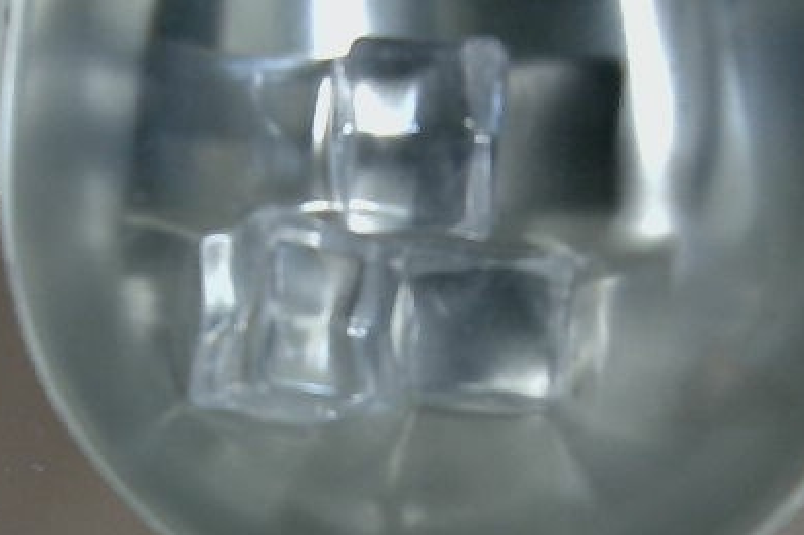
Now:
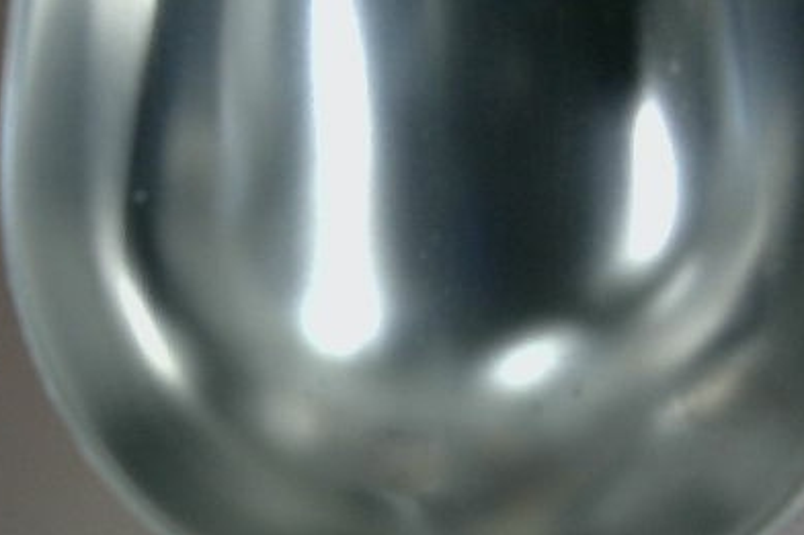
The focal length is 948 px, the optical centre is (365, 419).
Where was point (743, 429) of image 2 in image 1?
moved
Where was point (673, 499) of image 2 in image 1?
moved
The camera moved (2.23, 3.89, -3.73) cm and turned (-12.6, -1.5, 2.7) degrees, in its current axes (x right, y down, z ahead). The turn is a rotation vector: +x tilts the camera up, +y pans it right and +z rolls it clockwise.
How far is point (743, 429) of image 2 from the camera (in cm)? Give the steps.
Match in image 1: it moved, so can't triangulate
Estimated depth ≈ 13.5 cm
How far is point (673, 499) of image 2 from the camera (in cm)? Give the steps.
Match in image 1: it moved, so can't triangulate
Estimated depth ≈ 13.2 cm
